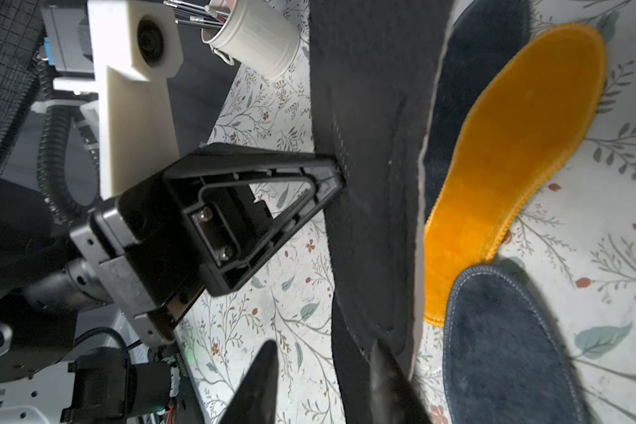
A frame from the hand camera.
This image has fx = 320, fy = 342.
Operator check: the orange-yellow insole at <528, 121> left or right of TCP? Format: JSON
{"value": "right"}
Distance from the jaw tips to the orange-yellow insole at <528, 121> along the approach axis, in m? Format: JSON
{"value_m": 0.173}
